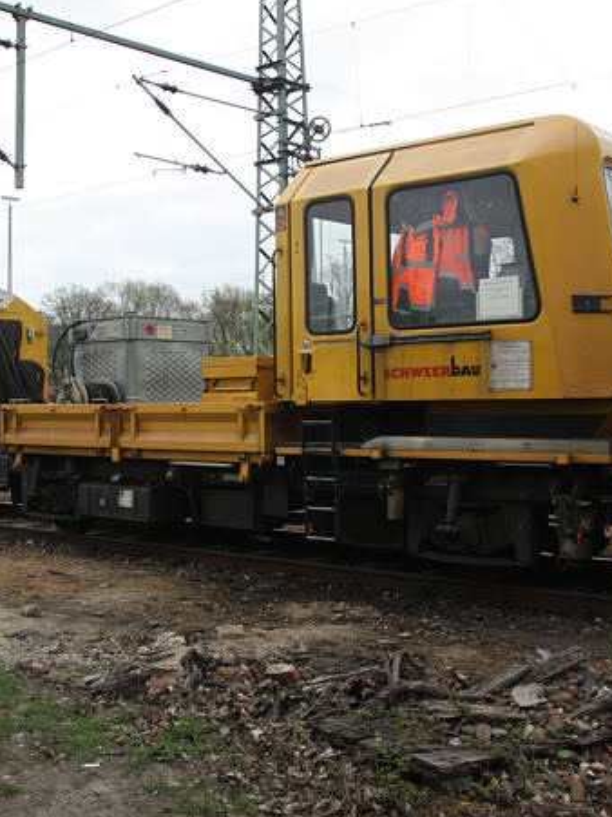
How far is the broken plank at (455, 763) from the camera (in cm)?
391.0
